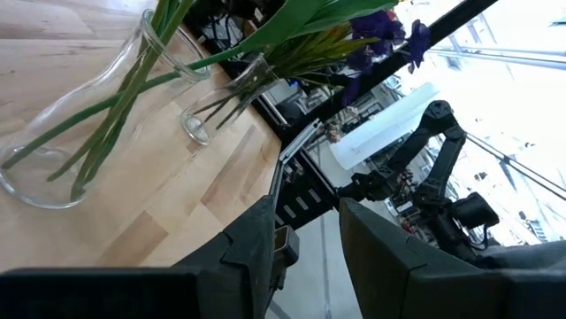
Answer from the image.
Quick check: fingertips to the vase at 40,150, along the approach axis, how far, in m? 0.072 metres.
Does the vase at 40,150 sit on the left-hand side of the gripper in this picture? Yes.
